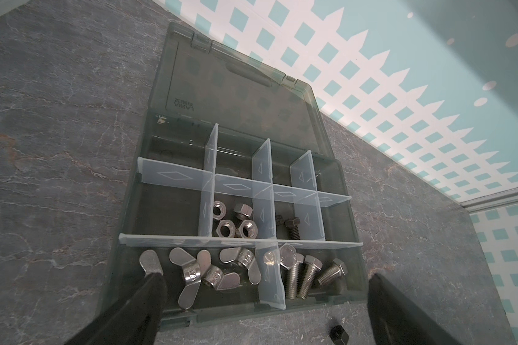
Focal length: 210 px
Prompt: If you spun the picture half a turn, which of the lid or the black nut located at column 338, row 335 would sit lower in the frame?
A. the lid
B. the black nut
Response: A. the lid

Prompt: If this photo were mirrored horizontally, on which side of the black nut located at column 338, row 335 would the gripper appear, right or left?
A. right
B. left
Response: A. right

Prompt: Which direction of camera yaw, left or right, would take the black nut located at column 338, row 335 farther from the middle of the image?
A. left
B. right
Response: A. left

Prompt: Which gripper side, right or left, should face away from the lid for a sideways push, as the camera sees it?
A. right
B. left
Response: A. right

Prompt: With a dark bar growing down from the image's top, would the black nut located at column 338, row 335 stay uncovered longer than the lid?
A. yes
B. no
Response: A. yes

